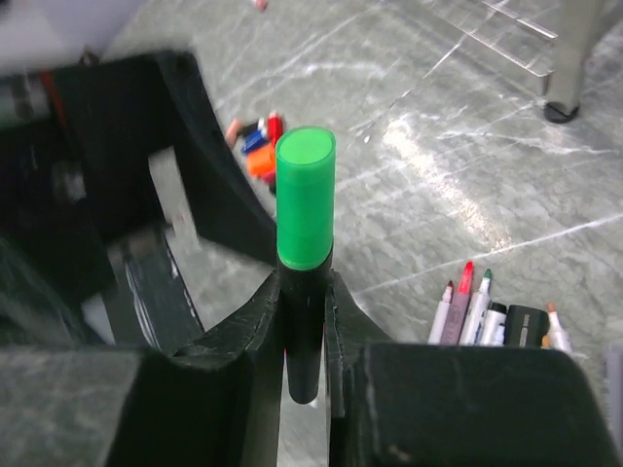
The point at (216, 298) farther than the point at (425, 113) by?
2.3 in
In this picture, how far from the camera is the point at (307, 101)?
16.3 in
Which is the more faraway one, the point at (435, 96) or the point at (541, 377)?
the point at (435, 96)
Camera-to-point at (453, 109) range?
13.2 in
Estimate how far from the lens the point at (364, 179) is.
14.1 in
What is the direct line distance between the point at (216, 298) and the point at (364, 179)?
7.8 in
